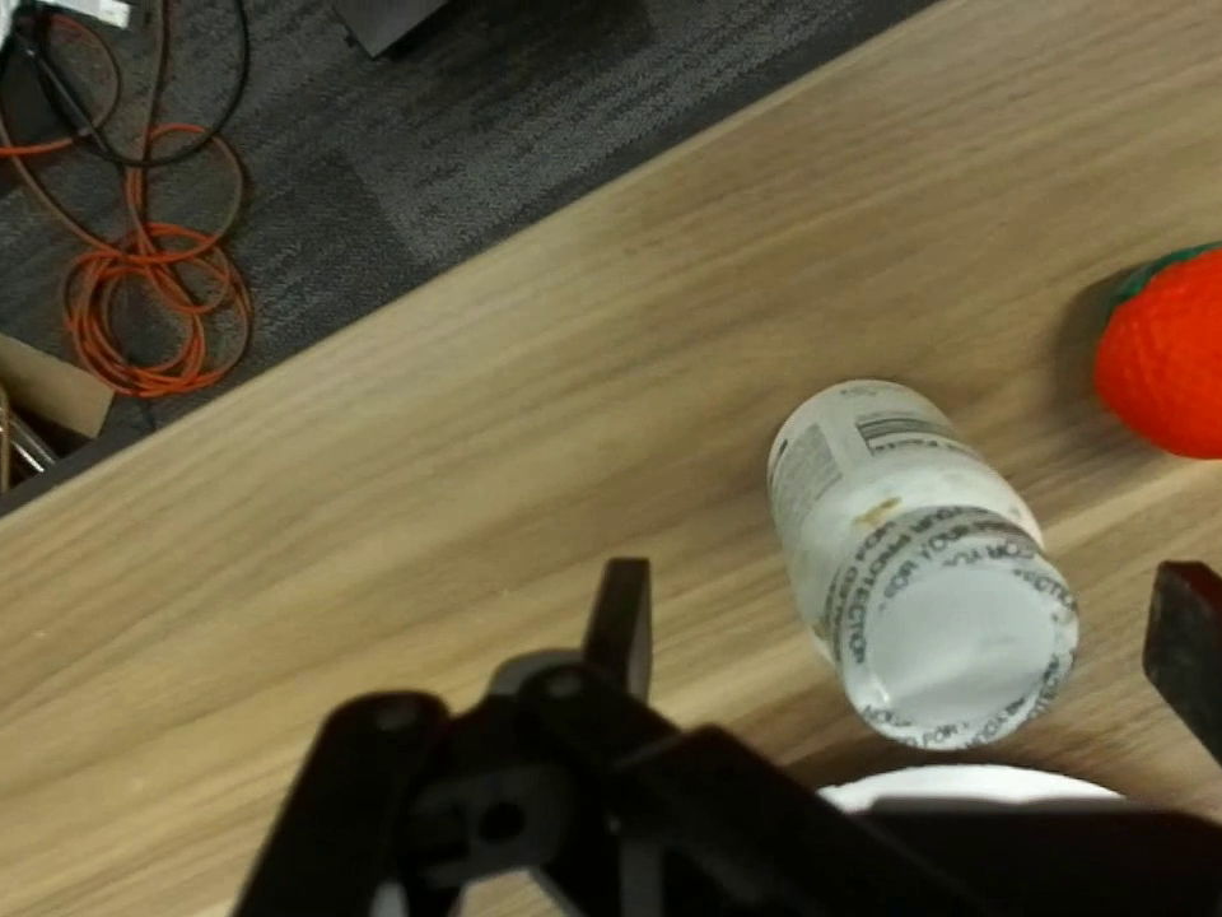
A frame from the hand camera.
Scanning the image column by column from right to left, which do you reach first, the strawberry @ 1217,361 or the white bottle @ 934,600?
the strawberry

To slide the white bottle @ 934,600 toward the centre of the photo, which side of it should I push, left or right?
right

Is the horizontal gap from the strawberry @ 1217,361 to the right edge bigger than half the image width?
no

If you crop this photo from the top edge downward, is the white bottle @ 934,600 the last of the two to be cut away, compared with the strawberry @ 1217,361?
yes

